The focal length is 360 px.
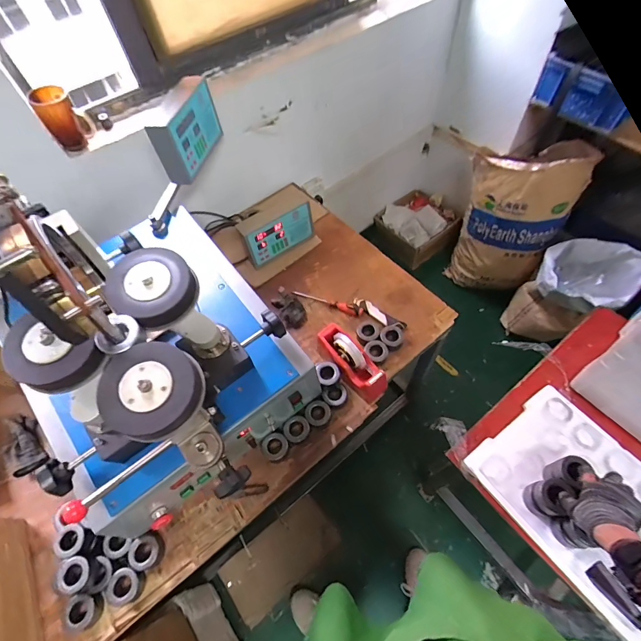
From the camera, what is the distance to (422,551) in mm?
1219

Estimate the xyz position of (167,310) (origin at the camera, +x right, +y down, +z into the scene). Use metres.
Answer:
(-0.243, -0.016, 0.574)

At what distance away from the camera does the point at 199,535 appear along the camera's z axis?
2.517 feet

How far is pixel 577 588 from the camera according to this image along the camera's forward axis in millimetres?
659

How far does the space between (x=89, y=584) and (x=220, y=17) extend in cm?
135.6

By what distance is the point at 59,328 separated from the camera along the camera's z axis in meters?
0.458

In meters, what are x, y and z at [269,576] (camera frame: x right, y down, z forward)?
(-0.174, 0.866, 1.225)

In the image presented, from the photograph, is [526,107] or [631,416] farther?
[526,107]

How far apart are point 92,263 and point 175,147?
33.0 cm

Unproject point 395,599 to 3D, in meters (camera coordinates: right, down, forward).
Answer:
(0.249, 0.931, 1.206)

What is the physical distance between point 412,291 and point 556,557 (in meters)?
0.648

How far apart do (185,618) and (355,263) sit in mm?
1061

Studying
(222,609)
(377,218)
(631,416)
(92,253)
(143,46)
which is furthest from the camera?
(377,218)

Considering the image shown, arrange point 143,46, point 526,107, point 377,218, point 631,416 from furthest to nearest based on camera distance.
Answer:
point 377,218 → point 526,107 → point 143,46 → point 631,416

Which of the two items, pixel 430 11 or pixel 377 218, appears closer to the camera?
pixel 430 11

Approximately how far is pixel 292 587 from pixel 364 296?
1.008m

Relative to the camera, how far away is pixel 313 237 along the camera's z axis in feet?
3.787

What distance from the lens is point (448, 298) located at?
1.825 m

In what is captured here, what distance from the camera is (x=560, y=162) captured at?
3.744 feet

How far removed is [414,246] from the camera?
173.0 centimetres

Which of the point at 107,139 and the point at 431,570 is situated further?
the point at 107,139

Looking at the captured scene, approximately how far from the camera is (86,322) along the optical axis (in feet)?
1.689

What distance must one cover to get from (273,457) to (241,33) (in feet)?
3.687
